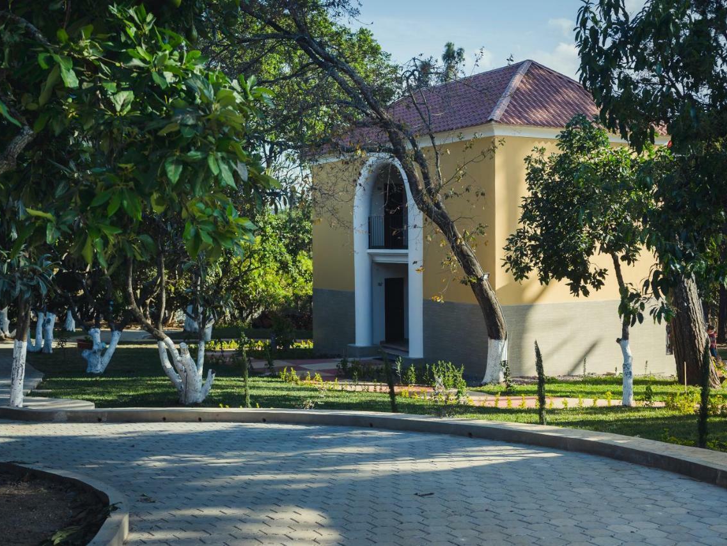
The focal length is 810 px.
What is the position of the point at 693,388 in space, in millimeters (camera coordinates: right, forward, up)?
(6594, 16196, -2313)

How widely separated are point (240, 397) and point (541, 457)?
6.69m

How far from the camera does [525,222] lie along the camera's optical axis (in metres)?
17.0

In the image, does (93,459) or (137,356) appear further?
(137,356)

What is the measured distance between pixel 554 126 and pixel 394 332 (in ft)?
29.6

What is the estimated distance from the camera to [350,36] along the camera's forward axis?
24529 millimetres

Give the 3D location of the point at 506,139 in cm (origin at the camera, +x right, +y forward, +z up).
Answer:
(343, 1944, 320)

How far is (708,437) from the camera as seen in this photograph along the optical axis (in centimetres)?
968

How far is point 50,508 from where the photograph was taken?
6.77 meters

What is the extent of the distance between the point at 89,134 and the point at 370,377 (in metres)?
13.4

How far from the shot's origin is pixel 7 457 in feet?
30.1

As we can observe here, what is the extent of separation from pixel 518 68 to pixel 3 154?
1813 cm

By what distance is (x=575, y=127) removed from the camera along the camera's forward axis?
15.7 m

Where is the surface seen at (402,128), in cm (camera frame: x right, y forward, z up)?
(77, 1597, 285)

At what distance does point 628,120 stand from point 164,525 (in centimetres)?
665

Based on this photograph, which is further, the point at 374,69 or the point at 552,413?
the point at 374,69

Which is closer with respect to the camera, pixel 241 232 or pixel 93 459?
pixel 241 232

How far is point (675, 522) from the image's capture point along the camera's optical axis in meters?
6.39

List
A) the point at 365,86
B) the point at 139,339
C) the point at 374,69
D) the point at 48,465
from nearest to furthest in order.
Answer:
the point at 48,465, the point at 365,86, the point at 374,69, the point at 139,339

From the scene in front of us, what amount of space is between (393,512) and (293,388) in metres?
9.75

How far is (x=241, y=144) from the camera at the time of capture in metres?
5.10

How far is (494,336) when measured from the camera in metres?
17.8

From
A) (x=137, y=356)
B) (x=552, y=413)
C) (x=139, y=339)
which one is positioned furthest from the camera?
(x=139, y=339)
